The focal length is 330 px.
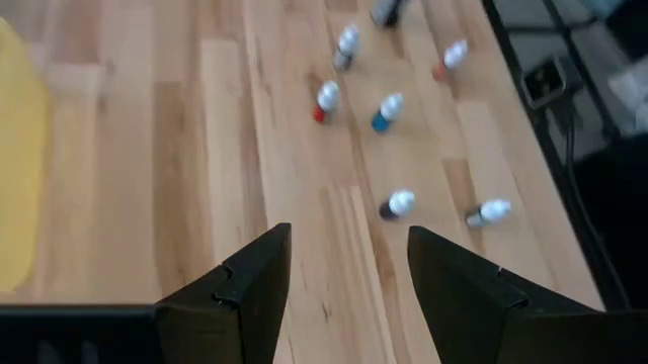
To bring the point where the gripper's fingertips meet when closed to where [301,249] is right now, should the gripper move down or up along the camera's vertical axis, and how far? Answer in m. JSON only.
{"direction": "down", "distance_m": 0.034}

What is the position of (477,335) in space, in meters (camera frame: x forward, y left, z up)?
(0.069, -0.032, -0.032)

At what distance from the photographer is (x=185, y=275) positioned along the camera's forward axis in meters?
0.241

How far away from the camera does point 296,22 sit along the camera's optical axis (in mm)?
353

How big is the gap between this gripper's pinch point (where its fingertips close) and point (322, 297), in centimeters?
16.5

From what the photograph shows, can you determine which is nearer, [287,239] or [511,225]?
[287,239]

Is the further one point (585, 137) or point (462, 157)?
point (585, 137)

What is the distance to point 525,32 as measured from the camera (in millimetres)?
434

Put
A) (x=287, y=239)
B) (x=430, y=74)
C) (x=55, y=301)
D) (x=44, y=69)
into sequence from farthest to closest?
(x=430, y=74)
(x=44, y=69)
(x=55, y=301)
(x=287, y=239)

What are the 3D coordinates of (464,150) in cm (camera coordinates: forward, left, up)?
(34.2, -14.4, 3.6)

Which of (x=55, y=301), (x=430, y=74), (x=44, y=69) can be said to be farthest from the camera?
(x=430, y=74)

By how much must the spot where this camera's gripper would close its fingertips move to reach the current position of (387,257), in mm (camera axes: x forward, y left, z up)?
(173, -42, -43)

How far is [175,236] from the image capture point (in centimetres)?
25.0

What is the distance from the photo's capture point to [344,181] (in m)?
0.299

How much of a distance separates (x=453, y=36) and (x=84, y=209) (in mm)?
422

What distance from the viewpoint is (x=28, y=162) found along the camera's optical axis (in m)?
0.240

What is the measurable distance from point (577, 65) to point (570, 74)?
0.084ft

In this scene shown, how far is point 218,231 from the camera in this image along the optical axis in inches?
10.17

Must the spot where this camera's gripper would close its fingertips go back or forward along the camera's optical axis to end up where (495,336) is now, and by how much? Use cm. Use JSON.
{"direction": "back", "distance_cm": 4.7}

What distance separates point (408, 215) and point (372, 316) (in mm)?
95

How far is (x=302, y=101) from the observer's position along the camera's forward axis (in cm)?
31.9

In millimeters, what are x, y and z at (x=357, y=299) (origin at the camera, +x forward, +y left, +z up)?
(264, -25, -93)

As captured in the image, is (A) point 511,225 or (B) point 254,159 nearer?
(B) point 254,159

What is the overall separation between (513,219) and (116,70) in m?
0.398

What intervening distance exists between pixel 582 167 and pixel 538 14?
0.770 feet

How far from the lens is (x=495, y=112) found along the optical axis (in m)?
0.371

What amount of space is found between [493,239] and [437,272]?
0.865 feet
